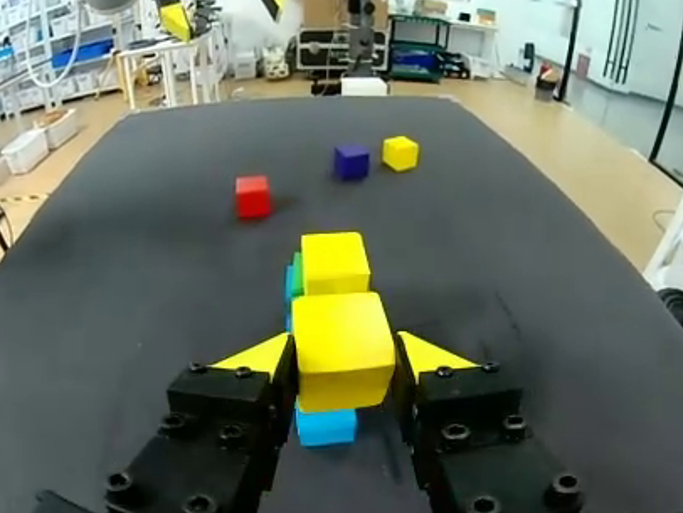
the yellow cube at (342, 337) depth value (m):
0.1
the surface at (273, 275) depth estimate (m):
0.3
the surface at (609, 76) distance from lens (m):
2.7
